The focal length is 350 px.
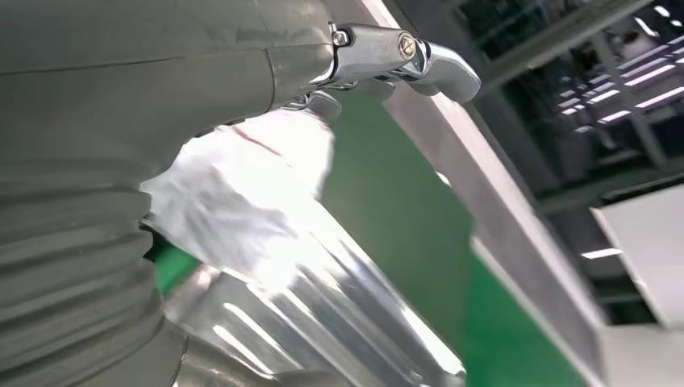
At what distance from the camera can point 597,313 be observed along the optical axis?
3795mm

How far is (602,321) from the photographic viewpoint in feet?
12.481

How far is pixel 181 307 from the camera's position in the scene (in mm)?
235

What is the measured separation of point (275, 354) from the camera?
0.900 feet

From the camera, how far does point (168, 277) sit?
0.712 ft

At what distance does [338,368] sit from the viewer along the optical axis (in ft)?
1.023

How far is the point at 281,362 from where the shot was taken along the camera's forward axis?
276 mm

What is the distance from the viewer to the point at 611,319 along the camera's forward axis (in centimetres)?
378.2

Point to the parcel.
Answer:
[242,193]

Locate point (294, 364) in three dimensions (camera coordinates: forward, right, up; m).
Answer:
(0.283, -0.037, -0.137)
